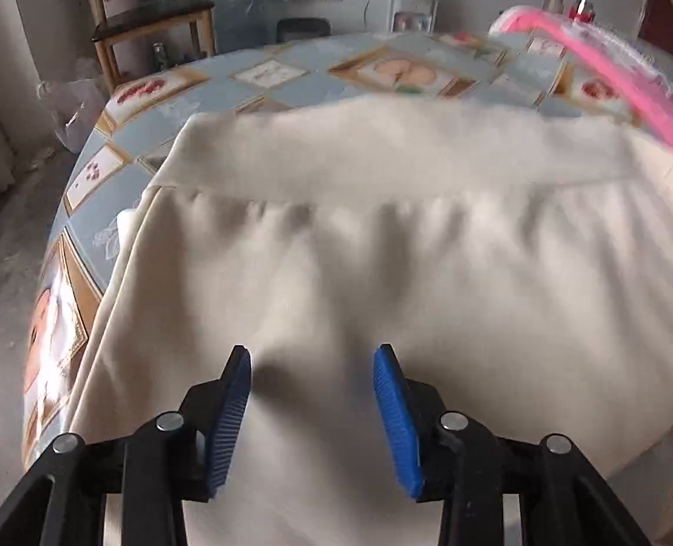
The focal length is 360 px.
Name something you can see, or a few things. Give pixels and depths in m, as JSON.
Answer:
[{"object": "wooden chair", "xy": [147, 23], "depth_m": 0.805}, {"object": "cream garment", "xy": [417, 269], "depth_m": 0.169}, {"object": "patterned bed cover", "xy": [311, 75], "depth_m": 0.337}]

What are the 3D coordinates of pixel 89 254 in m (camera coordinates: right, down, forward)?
(-0.155, -0.011, 0.189)

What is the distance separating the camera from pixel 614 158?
0.234 meters

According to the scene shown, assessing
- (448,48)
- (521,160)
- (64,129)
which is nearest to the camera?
(521,160)

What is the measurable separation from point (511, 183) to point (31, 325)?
32.2cm

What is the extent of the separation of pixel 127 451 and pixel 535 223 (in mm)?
206

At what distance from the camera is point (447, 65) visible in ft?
1.253

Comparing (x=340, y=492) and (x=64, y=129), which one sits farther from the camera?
(x=64, y=129)

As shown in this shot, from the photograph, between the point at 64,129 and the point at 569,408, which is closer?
the point at 569,408

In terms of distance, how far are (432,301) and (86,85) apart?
142.3cm

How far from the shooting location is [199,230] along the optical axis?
0.164 metres

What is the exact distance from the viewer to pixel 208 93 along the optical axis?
31.1 centimetres

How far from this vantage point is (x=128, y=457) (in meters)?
0.059

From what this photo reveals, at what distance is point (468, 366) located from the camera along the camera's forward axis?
137 millimetres

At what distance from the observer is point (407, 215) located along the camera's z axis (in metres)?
0.183

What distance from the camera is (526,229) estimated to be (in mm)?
177

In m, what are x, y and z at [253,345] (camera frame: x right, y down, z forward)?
(-0.032, 0.028, 0.134)

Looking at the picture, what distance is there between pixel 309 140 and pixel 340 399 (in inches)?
6.13
